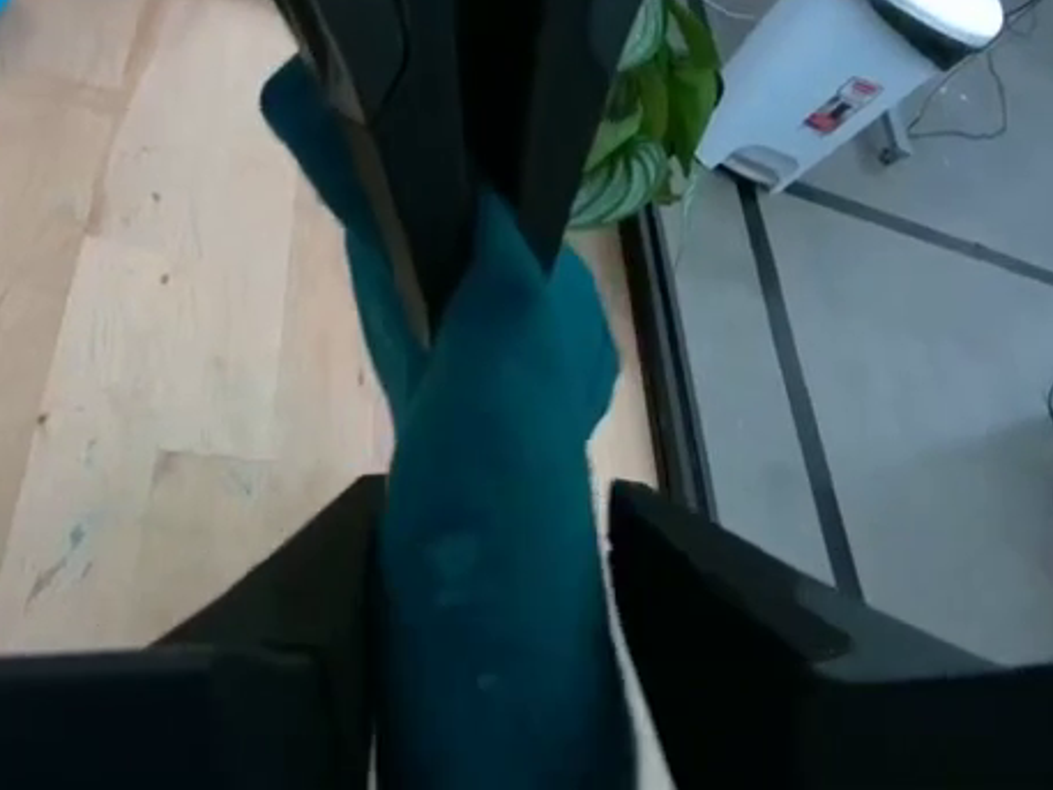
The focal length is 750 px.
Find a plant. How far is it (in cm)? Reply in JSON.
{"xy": [664, 95], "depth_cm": 36.5}
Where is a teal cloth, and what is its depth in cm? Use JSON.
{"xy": [505, 719], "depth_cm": 7.2}
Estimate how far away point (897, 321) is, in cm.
210.9
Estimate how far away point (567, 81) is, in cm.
8.7
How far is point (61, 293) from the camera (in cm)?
32.2
